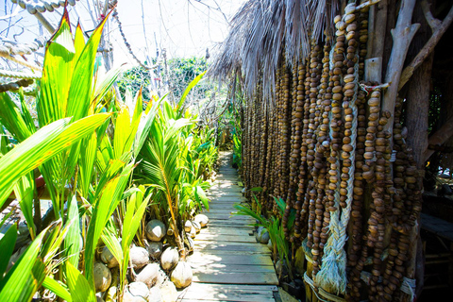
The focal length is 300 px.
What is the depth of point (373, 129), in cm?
207.4
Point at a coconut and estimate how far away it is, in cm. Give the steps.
Location: (101, 276)
Edges: (99, 261), (104, 291)
Size in pixels = sqrt((104 - 99)^2 + (291 - 261)^2) = 30 px
Real size: about 22.6 cm
Depth = focal length * real size / size in pixels = 300 * 22.6 / 30 = 226.0 cm
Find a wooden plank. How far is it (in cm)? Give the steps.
Location: (237, 277)
Edges: (193, 277), (277, 279)
Size in pixels = sqrt((277 - 193)^2 + (279 - 277)^2) = 84 px
Real size: about 93.8 cm
Depth = focal length * real size / size in pixels = 300 * 93.8 / 84 = 335.0 cm
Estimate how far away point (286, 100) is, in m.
3.46
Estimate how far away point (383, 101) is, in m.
2.10
